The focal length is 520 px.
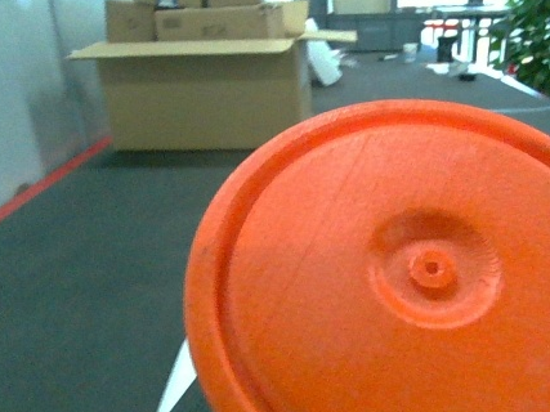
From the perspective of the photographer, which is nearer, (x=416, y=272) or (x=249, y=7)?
(x=416, y=272)

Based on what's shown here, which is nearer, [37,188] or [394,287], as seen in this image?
[394,287]

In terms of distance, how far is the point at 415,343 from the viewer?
0.06m

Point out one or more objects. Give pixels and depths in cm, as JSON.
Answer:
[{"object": "capacitor", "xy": [434, 319], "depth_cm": 6.1}]

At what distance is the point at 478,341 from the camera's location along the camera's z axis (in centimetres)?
6.0

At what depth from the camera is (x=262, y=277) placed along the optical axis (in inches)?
2.52

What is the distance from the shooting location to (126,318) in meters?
0.64

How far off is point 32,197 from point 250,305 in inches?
43.33

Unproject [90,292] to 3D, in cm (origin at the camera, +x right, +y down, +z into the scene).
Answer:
(-23.8, 11.5, 70.2)

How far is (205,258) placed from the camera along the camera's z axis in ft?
0.21

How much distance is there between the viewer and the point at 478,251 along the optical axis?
2.44 inches

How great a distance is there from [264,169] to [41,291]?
723 millimetres

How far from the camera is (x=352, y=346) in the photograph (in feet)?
0.20

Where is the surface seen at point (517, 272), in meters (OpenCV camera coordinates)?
(0.030, 0.008, 0.061)

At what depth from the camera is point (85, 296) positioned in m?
0.69

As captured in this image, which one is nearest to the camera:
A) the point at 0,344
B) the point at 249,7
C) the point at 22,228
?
the point at 0,344

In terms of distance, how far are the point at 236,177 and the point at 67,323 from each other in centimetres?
63.3

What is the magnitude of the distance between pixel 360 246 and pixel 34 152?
47.93 inches
